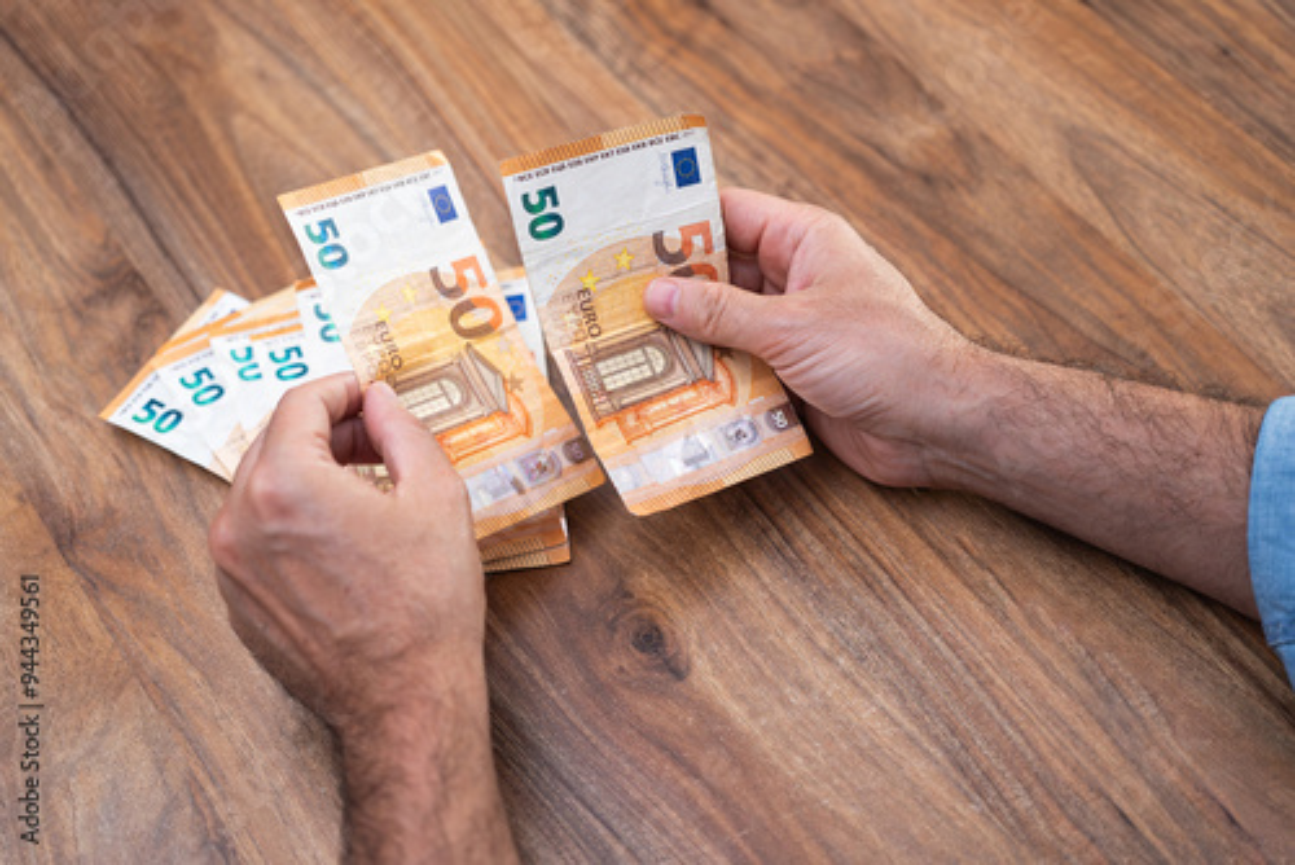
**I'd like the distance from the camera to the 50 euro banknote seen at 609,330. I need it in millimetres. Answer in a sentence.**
Seen from the camera, the 50 euro banknote seen at 609,330 lies at a depth of 466 millimetres.

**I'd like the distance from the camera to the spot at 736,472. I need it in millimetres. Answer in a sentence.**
Seen from the camera, the spot at 736,472 lies at a depth of 453 millimetres.

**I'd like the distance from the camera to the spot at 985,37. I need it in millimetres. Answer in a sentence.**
Seen from the camera, the spot at 985,37 lies at a depth of 557 millimetres.

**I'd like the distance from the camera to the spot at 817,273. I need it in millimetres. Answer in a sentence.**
Seen from the camera, the spot at 817,273 lies at a depth of 457 millimetres.

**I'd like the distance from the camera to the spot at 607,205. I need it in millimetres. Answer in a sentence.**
Seen from the camera, the spot at 607,205 lies at a depth of 459 millimetres.

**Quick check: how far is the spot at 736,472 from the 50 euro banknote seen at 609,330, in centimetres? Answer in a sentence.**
The Euclidean distance from the spot at 736,472 to the 50 euro banknote seen at 609,330 measures 6.8 centimetres.

